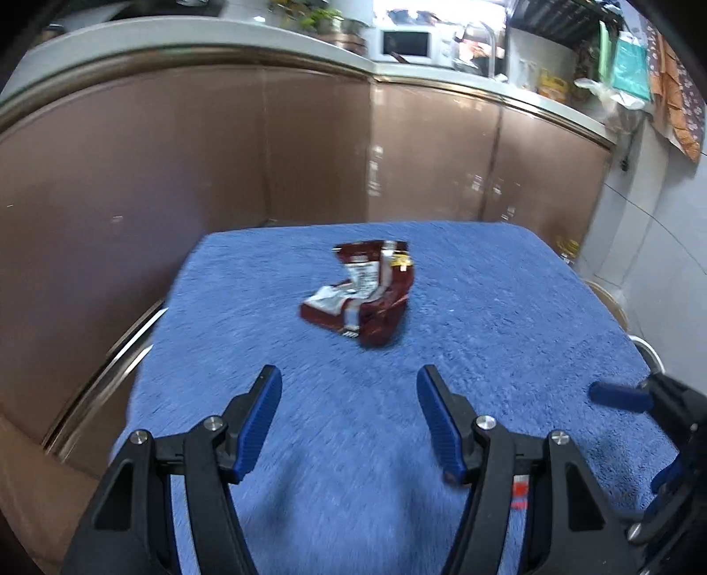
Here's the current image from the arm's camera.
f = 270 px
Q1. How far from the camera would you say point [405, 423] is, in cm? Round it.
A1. Estimated at 18 centimeters.

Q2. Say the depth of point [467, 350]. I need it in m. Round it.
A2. Approximately 0.23 meters.

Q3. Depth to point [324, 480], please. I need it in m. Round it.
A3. 0.15 meters from the camera.

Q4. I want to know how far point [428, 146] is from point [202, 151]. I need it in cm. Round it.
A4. Estimated: 76 centimeters.

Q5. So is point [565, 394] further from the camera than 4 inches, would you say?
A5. yes

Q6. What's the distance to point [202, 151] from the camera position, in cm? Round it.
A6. 30 centimeters.

